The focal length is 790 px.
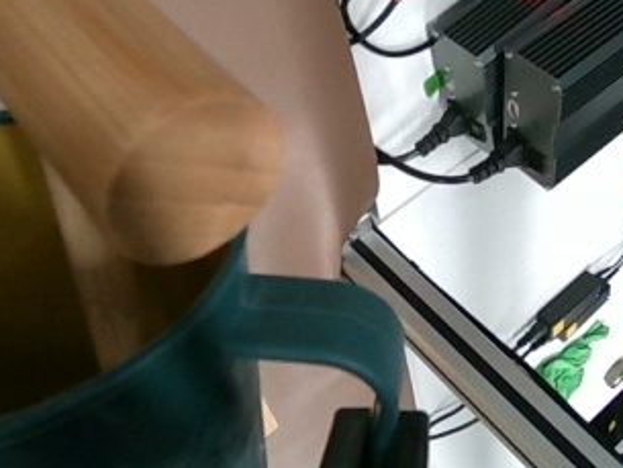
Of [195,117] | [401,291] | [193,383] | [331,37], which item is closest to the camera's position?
[195,117]

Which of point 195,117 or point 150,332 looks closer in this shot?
point 195,117

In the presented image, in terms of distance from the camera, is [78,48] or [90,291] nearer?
[78,48]

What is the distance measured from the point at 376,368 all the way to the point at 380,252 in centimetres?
52.2

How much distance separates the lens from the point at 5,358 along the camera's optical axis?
178mm

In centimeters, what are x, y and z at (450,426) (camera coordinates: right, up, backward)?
(20.0, -27.5, -113.5)

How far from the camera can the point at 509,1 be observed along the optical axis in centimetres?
56.8

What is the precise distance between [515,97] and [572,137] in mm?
54

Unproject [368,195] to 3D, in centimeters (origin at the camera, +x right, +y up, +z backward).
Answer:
(4.6, 3.1, -62.9)

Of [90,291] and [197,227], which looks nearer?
[197,227]

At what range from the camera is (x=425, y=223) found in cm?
76.1

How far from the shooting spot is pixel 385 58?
1.891 ft

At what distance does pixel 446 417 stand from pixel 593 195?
1.224 feet

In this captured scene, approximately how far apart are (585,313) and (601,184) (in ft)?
0.86

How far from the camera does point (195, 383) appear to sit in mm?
123

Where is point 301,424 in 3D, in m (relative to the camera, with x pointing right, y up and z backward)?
(-0.008, -0.192, -0.826)

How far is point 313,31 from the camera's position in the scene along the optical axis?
1.646ft

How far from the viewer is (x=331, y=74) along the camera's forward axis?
0.53m

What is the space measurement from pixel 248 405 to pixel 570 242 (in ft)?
3.16

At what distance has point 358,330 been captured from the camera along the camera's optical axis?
0.13 m

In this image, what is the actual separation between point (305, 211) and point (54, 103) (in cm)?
50.1

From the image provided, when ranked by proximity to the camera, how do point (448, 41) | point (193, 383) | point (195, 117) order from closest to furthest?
point (195, 117), point (193, 383), point (448, 41)

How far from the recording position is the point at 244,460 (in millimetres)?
144
